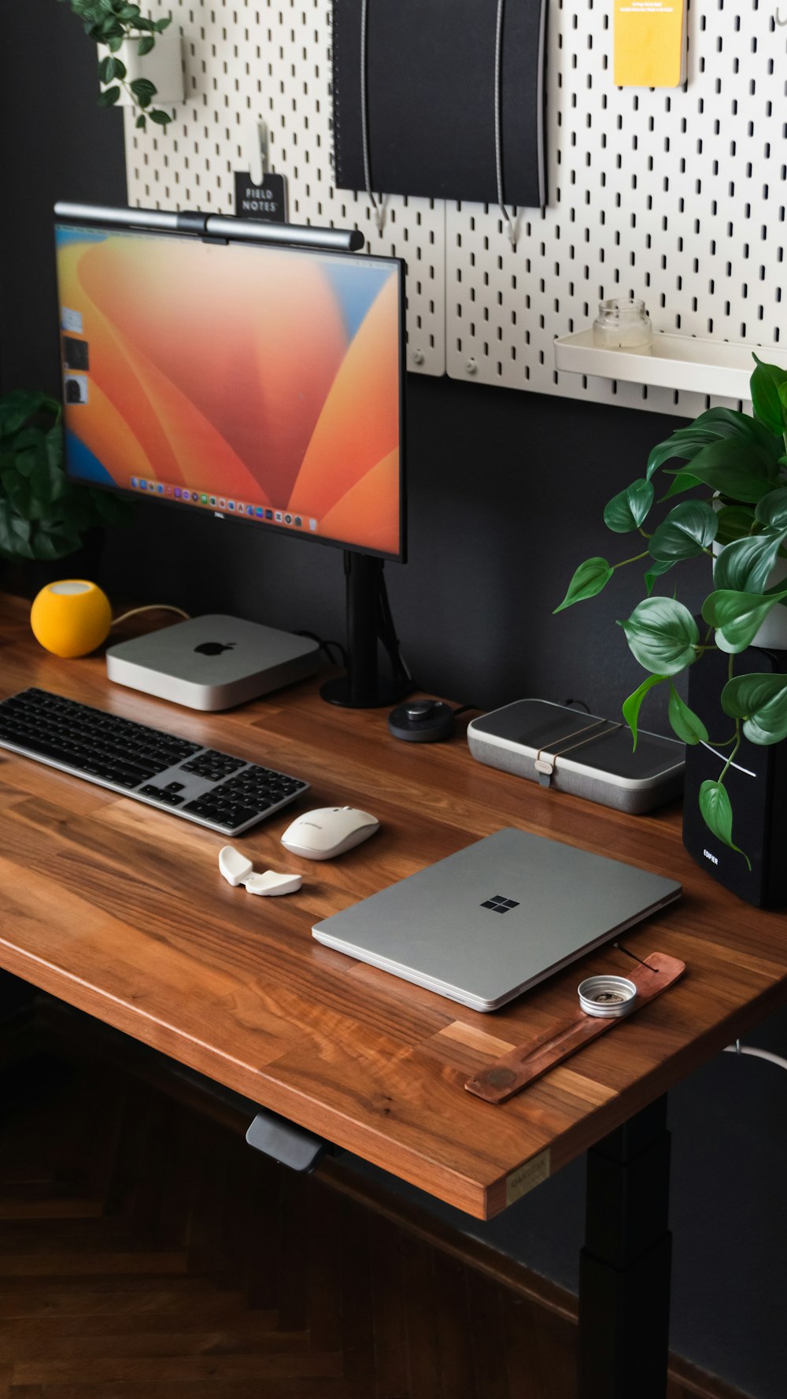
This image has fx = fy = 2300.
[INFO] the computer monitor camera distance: 9 feet.
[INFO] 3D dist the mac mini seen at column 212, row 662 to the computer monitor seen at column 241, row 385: 1 foot.
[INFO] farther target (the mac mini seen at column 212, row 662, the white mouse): The mac mini.
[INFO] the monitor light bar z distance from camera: 9 feet.
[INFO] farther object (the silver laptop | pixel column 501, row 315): Pixel column 501, row 315.
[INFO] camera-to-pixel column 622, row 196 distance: 8 feet.
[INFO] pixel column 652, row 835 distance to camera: 8 feet.
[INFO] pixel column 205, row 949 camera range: 7 feet.
